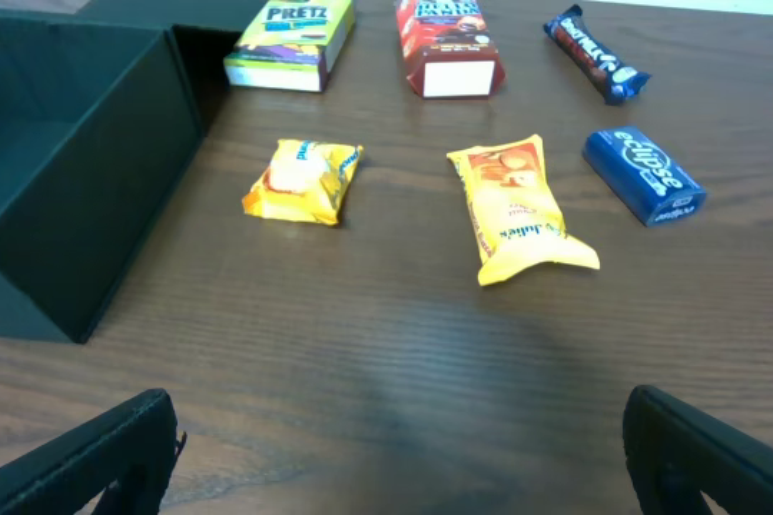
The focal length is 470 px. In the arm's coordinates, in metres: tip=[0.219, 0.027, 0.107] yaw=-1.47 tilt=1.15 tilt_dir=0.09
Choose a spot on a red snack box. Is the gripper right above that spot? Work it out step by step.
Red snack box: pixel (455, 69)
Spot straight below the gripper: below the image
Gap right in the image ≈ 0.049 m
Gap up in the image ≈ 0.314 m
Image right, in the arm's axes = (cos(yaw), sin(yaw)) = (cos(-1.47), sin(-1.47)) = (0.101, -0.995)
Image up, in the arm's axes = (-sin(yaw), cos(yaw)) = (0.995, 0.101)
Move = gap right × image right + gap up × image up = 0.049 × (0.101, -0.995) + 0.314 × (0.995, 0.101) = (0.317, -0.017) m
New position = tip + move = (0.219, 0.027) + (0.317, -0.017) = (0.536, 0.010) m
Distance to move = √(0.317² + (-0.017)²) = 0.317 m
Lined up (within 0.02 m)? 0.317 ≥ 0.02, so no
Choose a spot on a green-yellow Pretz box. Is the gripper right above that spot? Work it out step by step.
Green-yellow Pretz box: pixel (289, 43)
Spot straight below the gripper: below the image
Gap right in the image ≈ -0.086 m
Gap up in the image ≈ 0.347 m
Image right, in the arm's axes = (cos(yaw), sin(yaw)) = (cos(-1.47), sin(-1.47)) = (0.101, -0.995)
Image up, in the arm's axes = (-sin(yaw), cos(yaw)) = (0.995, 0.101)
Move = gap right × image right + gap up × image up = -0.086 × (0.101, -0.995) + 0.347 × (0.995, 0.101) = (0.337, 0.121) m
New position = tip + move = (0.219, 0.027) + (0.337, 0.121) = (0.556, 0.148) m
Distance to move = √(0.337² + 0.121²) = 0.358 m
Lined up (within 0.02 m)? 0.358 ≥ 0.02, so no
